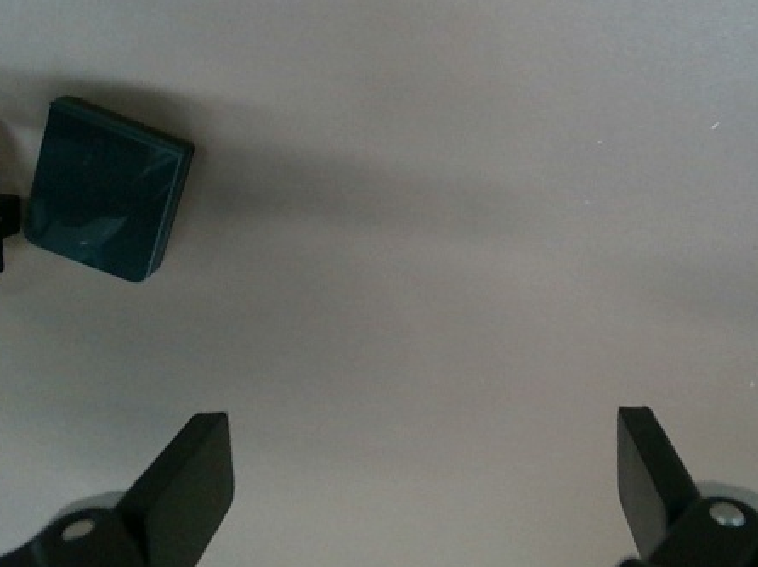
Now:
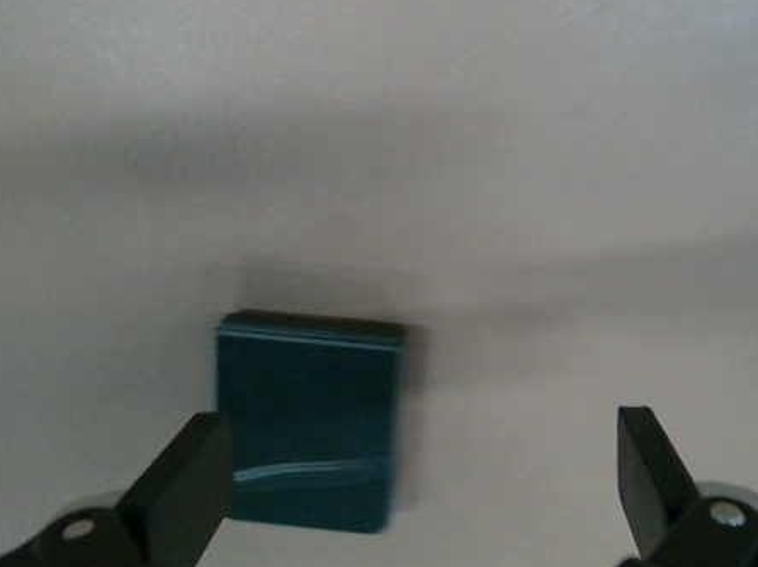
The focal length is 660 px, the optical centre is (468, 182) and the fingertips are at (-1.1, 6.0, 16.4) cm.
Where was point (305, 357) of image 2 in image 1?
[111, 141]
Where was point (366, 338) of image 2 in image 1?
[162, 142]
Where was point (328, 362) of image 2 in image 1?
[128, 150]
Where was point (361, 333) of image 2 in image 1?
[159, 138]
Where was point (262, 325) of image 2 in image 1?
[86, 110]
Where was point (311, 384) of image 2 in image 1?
[112, 162]
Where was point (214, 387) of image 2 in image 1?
[38, 144]
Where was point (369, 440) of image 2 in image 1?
[147, 215]
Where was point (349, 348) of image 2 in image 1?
[147, 146]
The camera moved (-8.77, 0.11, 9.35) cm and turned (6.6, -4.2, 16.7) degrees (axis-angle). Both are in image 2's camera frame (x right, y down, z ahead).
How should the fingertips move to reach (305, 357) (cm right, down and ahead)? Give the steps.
Same point in image 1: (111, 141)
Lens distortion: small
Corrected for the turn = (111, 141) rotated by (-6.6, 4.2, -16.7) degrees = (182, 311)
Disparity in x = 182 - 305 = -123 px
Pixels from centre = 182 - 468 = -286 px
Depth = (focal length · move right - pixels from centre · move ahead) / disparity = (660 · (-8.77) - (-286) · 9.35) / (-123) = (-5788.2 - (-2674.1)) / (-123) = -3114.1 / (-123) = 25.3 cm
Right of the camera = (x - centre x) · depth / focal length = (305 - 468) · 25.3 / 660 = -6.2 cm
Down from the camera = (y - centre y) · depth / focal length = (357 - 182) · 25.3 / 660 = 6.7 cm
From the fingertips = (right, down, depth) - fingertips = (-6.2, 6.7, 25.3) - (-1.1, 6.0, 16.4) = (-5.1, 0.7, 8.9) cm
Would the fingertips close on that exact spot? no
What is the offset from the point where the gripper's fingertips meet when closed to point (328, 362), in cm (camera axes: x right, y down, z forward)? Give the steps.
Same point in image 1: (128, 150)
Lens distortion: small
Corrected for the turn = (128, 150) rotated by (-6.6, 4.2, -16.7) degrees = (200, 315)
Disparity in x = 200 - 328 = -128 px
Pixels from centre = 200 - 468 = -268 px
Depth = (focal length · move right - pixels from centre · move ahead) / disparity = (660 · (-8.77) - (-268) · 9.35) / (-128) = (-5788.2 - (-2505.8)) / (-128) = -3282.4 / (-128) = 25.6 cm
Right of the camera = (x - centre x) · depth / focal length = (328 - 468) · 25.6 / 660 = -5.4 cm
Down from the camera = (y - centre y) · depth / focal length = (362 - 182) · 25.6 / 660 = 7.0 cm
From the fingertips = (right, down, depth) - fingertips = (-5.4, 7.0, 25.6) - (-1.1, 6.0, 16.4) = (-4.3, 1.0, 9.2) cm
Would the fingertips close on that exact spot? no
